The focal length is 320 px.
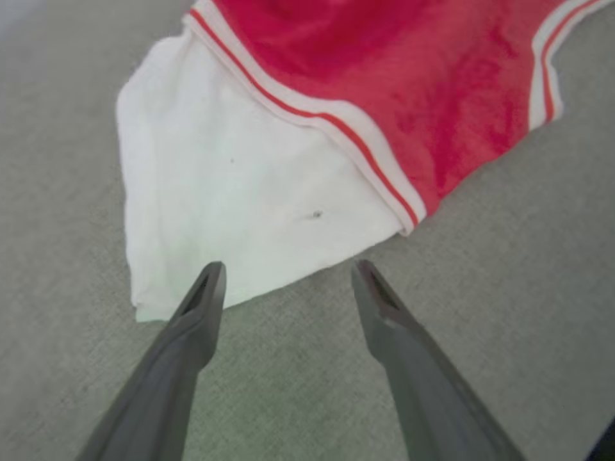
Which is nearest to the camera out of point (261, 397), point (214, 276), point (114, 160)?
point (214, 276)

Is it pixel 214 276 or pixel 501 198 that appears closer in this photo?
pixel 214 276

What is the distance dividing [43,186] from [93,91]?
69 mm

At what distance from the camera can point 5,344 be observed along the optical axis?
142 millimetres

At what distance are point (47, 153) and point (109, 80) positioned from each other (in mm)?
60

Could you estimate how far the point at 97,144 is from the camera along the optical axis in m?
0.176

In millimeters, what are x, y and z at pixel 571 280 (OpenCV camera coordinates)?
(124, 24, 153)

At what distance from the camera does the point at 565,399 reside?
141 mm

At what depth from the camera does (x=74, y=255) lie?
154 mm

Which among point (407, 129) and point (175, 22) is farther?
point (175, 22)

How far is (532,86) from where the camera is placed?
0.526 ft

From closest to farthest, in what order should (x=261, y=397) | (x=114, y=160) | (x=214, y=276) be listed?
(x=214, y=276) < (x=261, y=397) < (x=114, y=160)

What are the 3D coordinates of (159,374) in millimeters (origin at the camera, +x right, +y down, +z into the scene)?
(-30, 30, 64)

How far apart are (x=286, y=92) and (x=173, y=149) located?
0.060m

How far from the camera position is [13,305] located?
0.486 feet

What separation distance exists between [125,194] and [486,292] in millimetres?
185

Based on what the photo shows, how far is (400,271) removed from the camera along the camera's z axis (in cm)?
15.0

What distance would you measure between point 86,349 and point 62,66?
194 millimetres

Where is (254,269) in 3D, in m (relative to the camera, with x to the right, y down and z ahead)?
(-0.024, 0.018, 0.142)

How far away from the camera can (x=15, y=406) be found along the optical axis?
13.4cm

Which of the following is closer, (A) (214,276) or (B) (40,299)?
(A) (214,276)

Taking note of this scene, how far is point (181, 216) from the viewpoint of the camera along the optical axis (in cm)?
14.2

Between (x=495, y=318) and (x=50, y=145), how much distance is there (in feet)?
0.849
